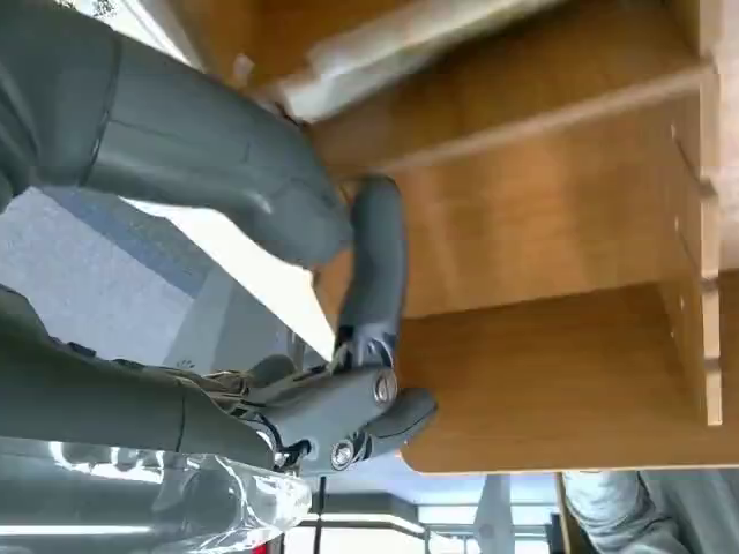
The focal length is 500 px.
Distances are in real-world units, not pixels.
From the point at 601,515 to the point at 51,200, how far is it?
1.530 meters

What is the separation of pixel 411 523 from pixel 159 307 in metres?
4.267

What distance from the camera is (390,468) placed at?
4127 millimetres

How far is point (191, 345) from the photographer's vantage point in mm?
1196

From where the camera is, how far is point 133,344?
7.255 feet

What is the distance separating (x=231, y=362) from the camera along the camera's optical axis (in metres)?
1.179

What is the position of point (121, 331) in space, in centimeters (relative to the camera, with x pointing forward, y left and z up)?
(210.9, 109.0, -24.2)

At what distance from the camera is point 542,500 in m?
4.868

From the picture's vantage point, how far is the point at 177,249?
1.588m

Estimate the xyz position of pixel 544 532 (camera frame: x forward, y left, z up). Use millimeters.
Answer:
(5362, -1830, -2700)

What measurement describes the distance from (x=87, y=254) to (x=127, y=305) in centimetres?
34.5

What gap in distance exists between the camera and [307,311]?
0.370 meters

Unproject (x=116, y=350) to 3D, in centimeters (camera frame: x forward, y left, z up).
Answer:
(226.6, 120.0, -34.7)

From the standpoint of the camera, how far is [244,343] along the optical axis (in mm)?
1230

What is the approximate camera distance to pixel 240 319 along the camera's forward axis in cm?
123.7
